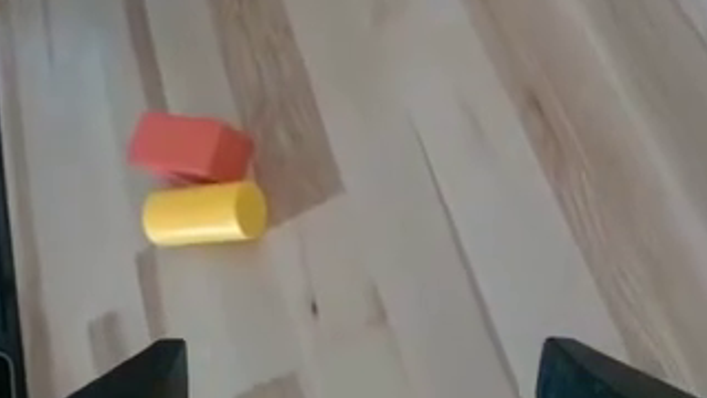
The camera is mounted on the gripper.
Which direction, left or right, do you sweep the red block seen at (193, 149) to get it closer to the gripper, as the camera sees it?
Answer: right
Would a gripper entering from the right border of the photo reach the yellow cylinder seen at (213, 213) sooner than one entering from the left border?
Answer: no
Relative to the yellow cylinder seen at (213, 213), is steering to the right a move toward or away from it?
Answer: away from
